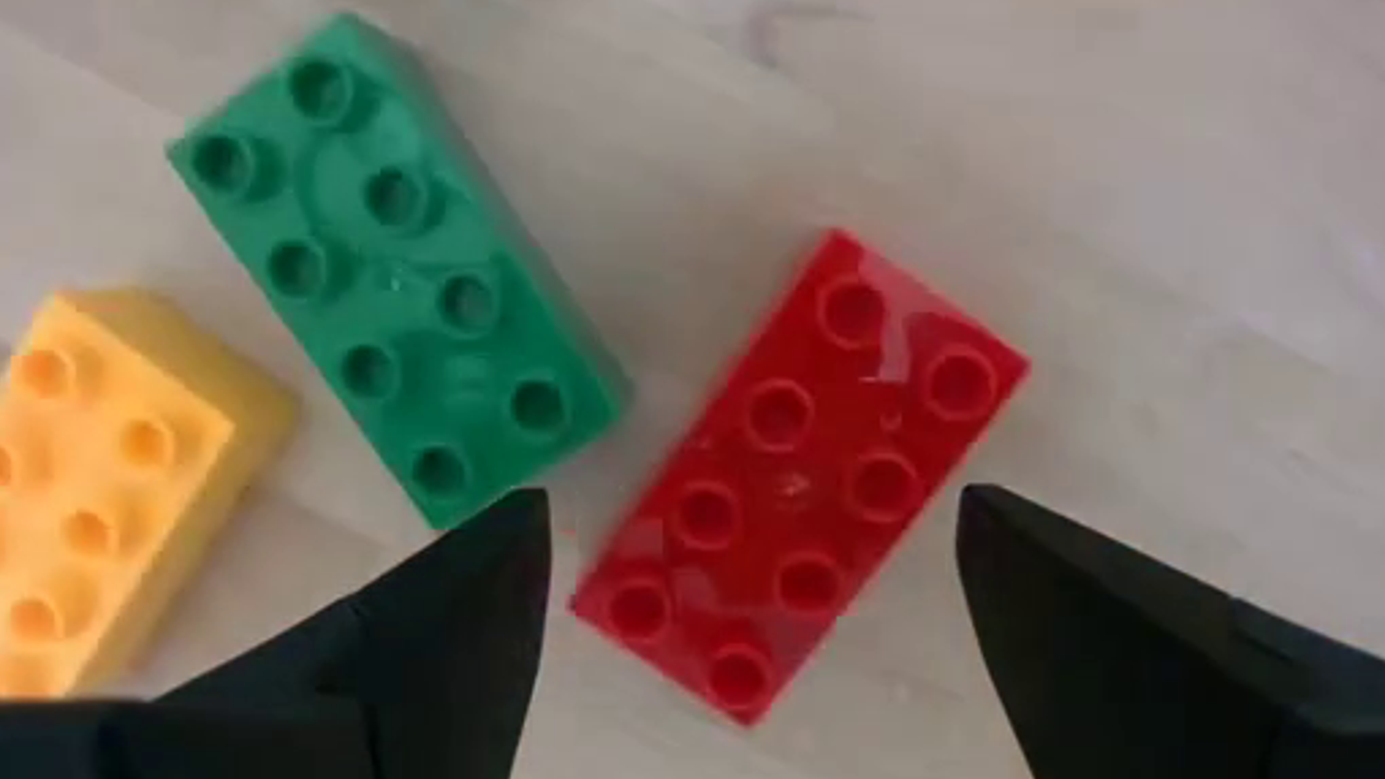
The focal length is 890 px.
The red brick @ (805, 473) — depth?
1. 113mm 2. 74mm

1

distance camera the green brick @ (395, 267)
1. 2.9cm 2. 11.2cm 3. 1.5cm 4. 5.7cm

2

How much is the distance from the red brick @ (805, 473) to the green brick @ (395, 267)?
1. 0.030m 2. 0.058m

2

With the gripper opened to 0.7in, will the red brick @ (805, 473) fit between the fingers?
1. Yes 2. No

2

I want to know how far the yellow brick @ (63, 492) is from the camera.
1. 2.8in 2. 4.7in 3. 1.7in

2

